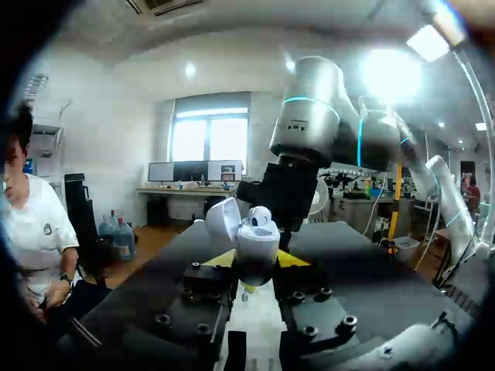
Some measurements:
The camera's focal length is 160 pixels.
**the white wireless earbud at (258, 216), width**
15mm

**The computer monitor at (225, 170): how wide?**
331mm

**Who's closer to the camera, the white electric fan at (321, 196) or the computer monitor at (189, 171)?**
the white electric fan

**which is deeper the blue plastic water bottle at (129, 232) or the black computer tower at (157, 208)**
the black computer tower

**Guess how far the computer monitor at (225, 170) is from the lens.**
2607mm

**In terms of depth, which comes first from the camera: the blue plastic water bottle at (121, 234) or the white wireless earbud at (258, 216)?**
the white wireless earbud

